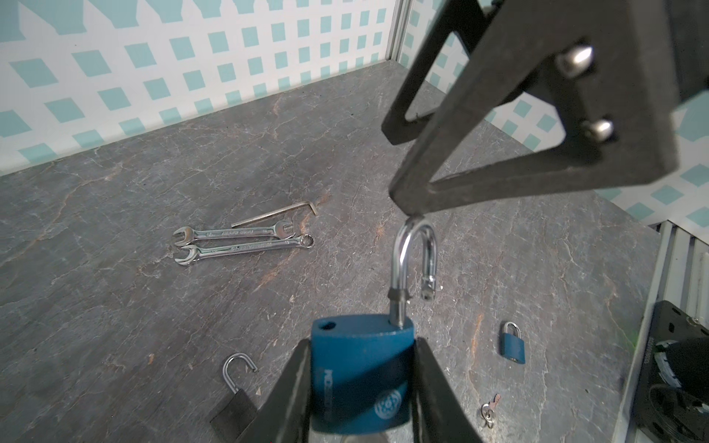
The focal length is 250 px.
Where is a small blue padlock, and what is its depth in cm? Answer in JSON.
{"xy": [512, 342], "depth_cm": 29.6}
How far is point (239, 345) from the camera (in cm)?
26.3
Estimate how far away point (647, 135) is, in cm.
6.5
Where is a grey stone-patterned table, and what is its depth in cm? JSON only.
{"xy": [115, 306], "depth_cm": 26.7}
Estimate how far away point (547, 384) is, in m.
0.285
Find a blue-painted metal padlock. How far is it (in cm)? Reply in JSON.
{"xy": [360, 375], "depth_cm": 8.5}
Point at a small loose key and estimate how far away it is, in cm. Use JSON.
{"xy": [489, 410], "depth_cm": 26.2}
